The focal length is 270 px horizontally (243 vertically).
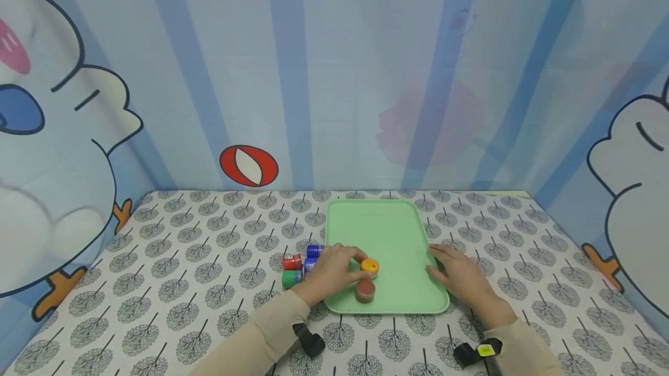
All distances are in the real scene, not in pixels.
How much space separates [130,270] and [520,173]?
90.0cm

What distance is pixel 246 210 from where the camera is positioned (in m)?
0.651

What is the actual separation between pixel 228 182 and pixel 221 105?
0.234 m

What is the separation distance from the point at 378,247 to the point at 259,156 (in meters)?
0.357

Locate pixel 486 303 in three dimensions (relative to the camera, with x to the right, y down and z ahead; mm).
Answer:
(234, 197, 419)

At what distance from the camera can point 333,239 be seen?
1.890ft

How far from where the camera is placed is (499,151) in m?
0.647

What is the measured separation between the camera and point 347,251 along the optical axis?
18.30 inches

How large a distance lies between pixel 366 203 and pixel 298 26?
42.6 cm

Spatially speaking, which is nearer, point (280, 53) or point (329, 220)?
point (280, 53)

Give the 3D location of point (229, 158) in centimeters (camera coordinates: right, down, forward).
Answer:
(-25.5, -7.8, 65.2)

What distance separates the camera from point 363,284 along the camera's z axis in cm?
46.8

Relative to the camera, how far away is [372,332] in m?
0.436

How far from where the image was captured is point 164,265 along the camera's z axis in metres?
0.525

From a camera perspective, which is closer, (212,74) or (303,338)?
(303,338)

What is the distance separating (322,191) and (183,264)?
353mm

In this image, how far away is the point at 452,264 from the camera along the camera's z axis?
0.470 metres

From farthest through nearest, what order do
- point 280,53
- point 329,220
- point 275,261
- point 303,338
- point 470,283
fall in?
1. point 329,220
2. point 275,261
3. point 280,53
4. point 470,283
5. point 303,338

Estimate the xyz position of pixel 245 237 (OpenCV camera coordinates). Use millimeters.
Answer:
(-195, 118, 586)

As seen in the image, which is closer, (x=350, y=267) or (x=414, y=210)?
(x=350, y=267)

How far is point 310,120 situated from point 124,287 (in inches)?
19.43

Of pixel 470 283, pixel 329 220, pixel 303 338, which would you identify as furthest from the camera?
pixel 329 220

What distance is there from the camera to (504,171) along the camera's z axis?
0.685m
